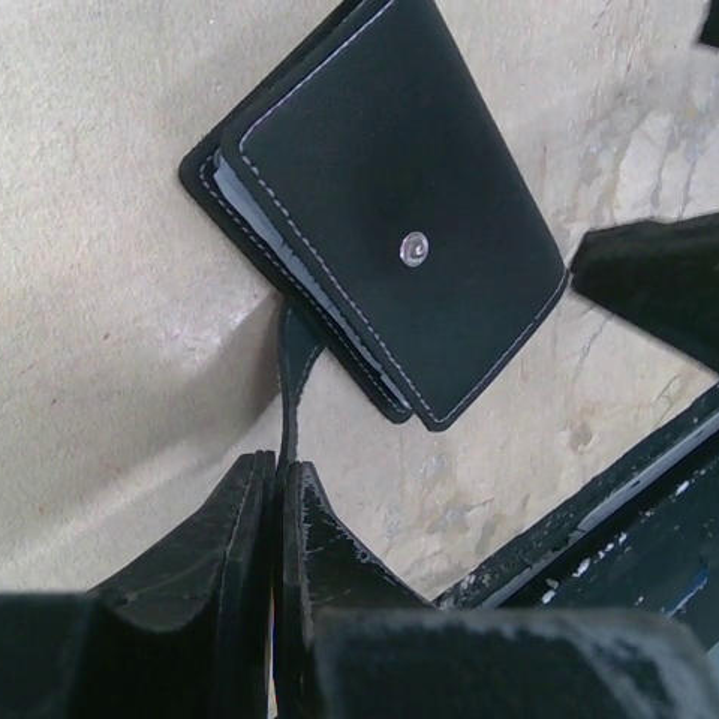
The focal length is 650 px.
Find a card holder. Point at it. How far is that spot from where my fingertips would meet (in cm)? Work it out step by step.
Where the fingertips would meet: pixel (277, 471), depth ≈ 14.8 cm
Card holder: pixel (352, 176), depth ≈ 15.3 cm
Forward = object depth - fingertip depth = 15.3 - 14.8 = 0.5 cm
Right of the fingertips ≈ 1.7 cm
Down from the fingertips ≈ -6.9 cm
Distance = √(forward² + right² + down²) = √(0.5² + 1.7² + (-6.9)²) = 7.1 cm
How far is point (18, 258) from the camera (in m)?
0.142
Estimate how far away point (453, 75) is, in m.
0.161
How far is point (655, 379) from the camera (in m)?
0.274
